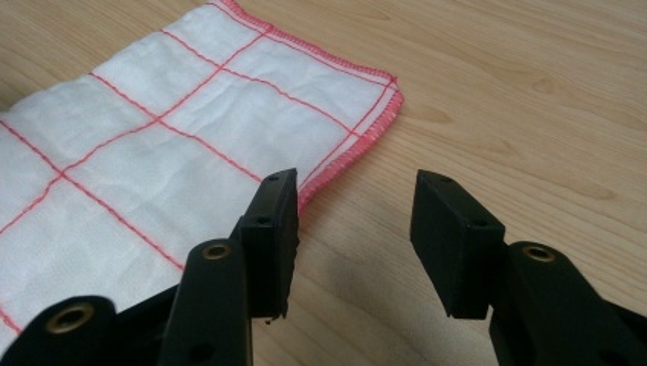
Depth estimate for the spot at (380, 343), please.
roughly 12.0 centimetres
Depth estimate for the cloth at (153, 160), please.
roughly 14.1 centimetres
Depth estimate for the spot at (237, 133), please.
roughly 15.4 centimetres
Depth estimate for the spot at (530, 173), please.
roughly 16.2 centimetres
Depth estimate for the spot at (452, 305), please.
roughly 7.6 centimetres
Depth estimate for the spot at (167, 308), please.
roughly 6.5 centimetres
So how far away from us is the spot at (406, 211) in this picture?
roughly 14.8 centimetres
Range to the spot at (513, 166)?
roughly 16.3 centimetres
